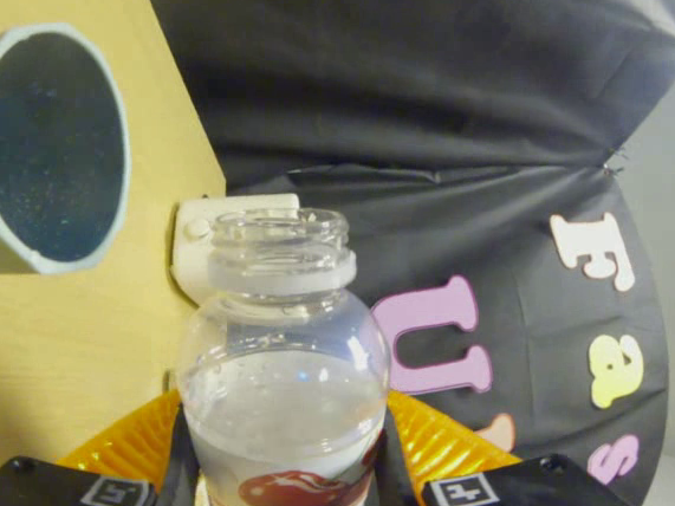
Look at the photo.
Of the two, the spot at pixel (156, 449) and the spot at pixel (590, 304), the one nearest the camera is the spot at pixel (156, 449).
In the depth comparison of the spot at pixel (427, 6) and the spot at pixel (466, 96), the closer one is the spot at pixel (427, 6).
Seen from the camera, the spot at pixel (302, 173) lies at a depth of 1.127 m.
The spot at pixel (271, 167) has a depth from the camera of 1.078 m.
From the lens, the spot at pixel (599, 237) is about 1.119 m away.
